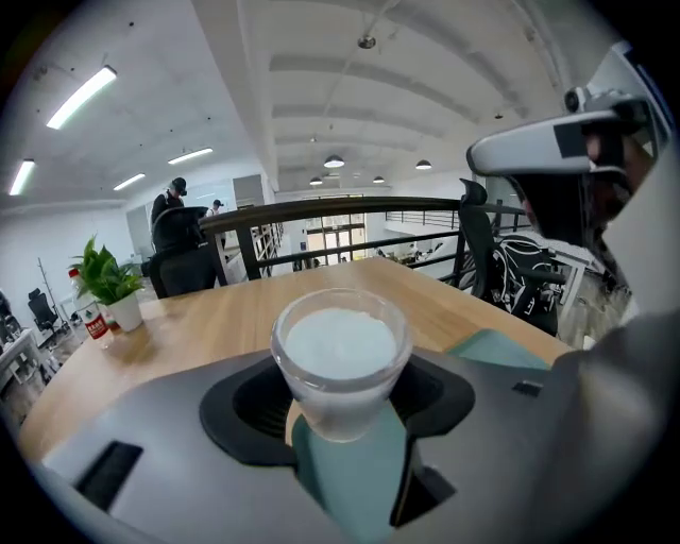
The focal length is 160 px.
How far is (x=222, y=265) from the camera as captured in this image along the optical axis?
616 millimetres

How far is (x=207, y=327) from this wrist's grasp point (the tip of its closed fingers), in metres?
0.375

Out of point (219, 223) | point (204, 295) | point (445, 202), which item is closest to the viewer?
point (204, 295)

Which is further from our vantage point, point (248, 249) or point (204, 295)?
point (248, 249)

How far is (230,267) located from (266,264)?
0.231m

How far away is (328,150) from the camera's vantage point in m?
5.309

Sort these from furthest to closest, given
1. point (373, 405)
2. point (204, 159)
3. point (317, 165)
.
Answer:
point (317, 165) > point (204, 159) > point (373, 405)

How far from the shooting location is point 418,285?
0.432 meters

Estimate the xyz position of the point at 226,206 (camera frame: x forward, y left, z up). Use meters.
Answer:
(4.269, 3.492, 1.955)

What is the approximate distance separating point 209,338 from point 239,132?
551.5cm

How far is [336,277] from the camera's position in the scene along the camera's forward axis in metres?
0.534

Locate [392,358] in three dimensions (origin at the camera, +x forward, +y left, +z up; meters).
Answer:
(0.062, -0.024, -0.039)

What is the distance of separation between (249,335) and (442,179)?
291.40 inches

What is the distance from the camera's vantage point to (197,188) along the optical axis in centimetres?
368.7

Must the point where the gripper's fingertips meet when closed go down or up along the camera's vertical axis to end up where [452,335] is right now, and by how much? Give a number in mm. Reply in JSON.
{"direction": "down", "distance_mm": 67}

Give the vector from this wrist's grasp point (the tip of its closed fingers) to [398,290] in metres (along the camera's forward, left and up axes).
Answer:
(0.307, -0.158, -0.006)

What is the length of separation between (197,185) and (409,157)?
26.971 ft

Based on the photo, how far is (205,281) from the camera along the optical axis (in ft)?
2.169

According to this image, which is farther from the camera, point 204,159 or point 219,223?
point 204,159

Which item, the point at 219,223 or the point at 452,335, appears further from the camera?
the point at 219,223

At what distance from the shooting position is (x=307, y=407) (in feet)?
0.207

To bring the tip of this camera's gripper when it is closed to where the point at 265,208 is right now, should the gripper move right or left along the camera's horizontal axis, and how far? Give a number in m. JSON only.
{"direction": "left", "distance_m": 0.308}

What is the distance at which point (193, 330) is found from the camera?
0.942 feet

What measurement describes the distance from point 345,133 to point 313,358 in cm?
612.4

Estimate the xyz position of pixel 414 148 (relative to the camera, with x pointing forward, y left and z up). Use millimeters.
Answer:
(5029, -3007, 4715)

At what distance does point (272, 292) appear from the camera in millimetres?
457

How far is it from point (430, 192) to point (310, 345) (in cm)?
758.1
